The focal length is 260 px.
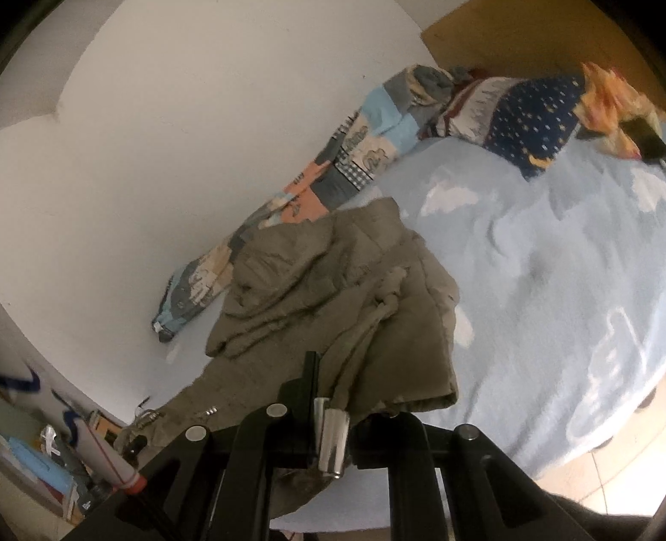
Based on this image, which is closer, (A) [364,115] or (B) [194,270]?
(A) [364,115]

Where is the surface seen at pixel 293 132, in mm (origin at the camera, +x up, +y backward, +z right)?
(706, -1192, -192)

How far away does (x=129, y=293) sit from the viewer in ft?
3.47

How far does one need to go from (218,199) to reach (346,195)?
0.86 metres

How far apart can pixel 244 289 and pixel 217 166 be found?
1.07m

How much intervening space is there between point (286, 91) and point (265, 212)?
26.93 inches

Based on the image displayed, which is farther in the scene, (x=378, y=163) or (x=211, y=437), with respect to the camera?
(x=378, y=163)

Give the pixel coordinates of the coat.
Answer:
(332, 286)

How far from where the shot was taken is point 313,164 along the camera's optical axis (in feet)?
3.24

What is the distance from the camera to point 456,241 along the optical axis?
370 mm

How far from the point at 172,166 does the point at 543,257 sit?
63.58 inches

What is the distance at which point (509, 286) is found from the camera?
257 millimetres

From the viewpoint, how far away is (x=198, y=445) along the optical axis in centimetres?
5.6

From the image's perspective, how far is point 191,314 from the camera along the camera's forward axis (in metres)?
1.06

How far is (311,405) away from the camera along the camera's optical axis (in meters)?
0.08

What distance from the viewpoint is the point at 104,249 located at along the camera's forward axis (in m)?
1.01

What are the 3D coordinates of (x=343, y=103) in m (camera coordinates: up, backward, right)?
(0.842, -1.128, 0.056)

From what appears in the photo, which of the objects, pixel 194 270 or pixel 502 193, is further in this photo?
pixel 194 270
